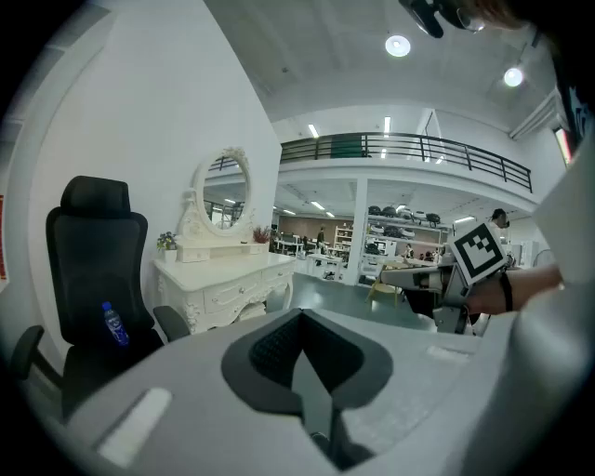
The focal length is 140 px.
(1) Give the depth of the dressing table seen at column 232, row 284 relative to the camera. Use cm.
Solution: Approx. 58.9 cm.
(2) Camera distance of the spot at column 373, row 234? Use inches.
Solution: Approx. 110.4 in.
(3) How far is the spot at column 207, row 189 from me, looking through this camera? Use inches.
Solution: Approx. 32.2 in.
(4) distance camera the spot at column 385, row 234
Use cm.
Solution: Approx. 274.2 cm.
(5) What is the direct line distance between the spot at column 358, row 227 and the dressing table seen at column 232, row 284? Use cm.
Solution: Approx. 274.2 cm.
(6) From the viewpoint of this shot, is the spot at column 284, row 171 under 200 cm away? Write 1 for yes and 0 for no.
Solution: 0
